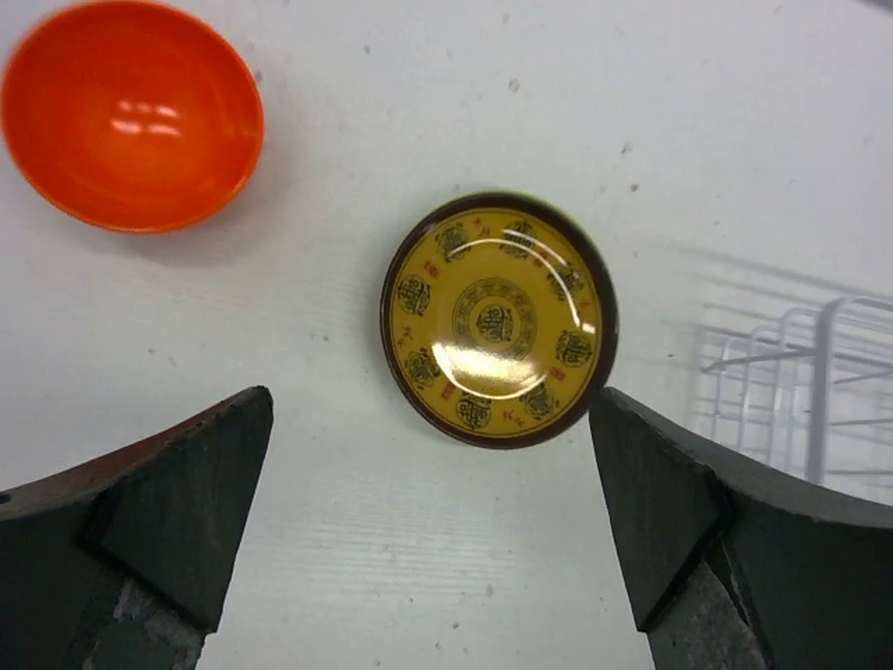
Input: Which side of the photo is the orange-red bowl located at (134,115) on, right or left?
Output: Left.
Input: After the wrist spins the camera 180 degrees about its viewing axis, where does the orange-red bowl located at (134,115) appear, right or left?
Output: Right.
